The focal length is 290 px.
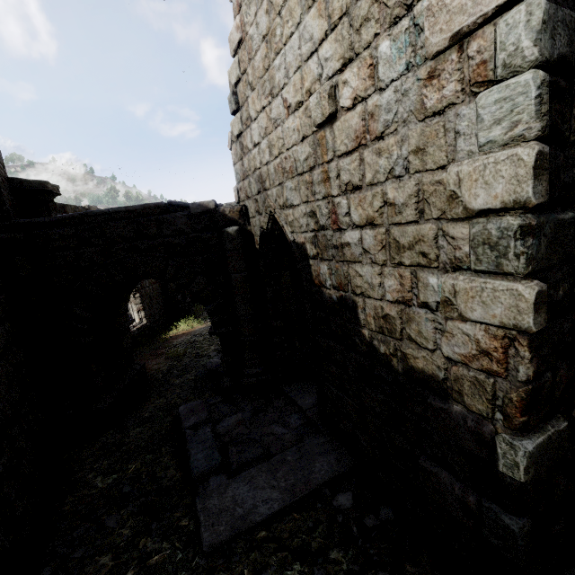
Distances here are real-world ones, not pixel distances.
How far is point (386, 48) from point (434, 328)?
8.30 ft

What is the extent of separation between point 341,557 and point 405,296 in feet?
9.93

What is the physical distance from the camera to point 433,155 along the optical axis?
2.34m

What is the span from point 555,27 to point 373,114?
53.0 inches

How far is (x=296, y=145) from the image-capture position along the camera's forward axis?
4141 mm

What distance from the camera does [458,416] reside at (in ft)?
8.50

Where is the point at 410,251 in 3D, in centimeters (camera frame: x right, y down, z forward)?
(117, -35, 275)

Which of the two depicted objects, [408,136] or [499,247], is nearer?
[499,247]

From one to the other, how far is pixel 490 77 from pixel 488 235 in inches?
40.3

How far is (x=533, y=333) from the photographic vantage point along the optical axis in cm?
207

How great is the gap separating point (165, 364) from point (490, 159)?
36.6ft

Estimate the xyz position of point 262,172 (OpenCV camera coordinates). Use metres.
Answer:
(-0.46, -2.14, 5.38)

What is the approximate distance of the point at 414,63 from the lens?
2324 millimetres

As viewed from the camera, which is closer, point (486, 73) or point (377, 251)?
point (486, 73)

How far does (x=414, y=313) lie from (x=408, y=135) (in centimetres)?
163

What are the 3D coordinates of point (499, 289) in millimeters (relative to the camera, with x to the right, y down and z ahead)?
(1521, 16, 2066)

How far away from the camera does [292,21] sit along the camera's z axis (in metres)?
3.63

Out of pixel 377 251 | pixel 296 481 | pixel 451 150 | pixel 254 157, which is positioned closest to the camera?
pixel 451 150

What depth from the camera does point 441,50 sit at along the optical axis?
2.09m

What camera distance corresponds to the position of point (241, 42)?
5.05 meters

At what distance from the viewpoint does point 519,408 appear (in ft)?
7.17

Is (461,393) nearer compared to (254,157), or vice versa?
(461,393)

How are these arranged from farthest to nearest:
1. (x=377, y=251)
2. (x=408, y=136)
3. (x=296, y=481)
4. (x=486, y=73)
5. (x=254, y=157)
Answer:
1. (x=254, y=157)
2. (x=296, y=481)
3. (x=377, y=251)
4. (x=408, y=136)
5. (x=486, y=73)
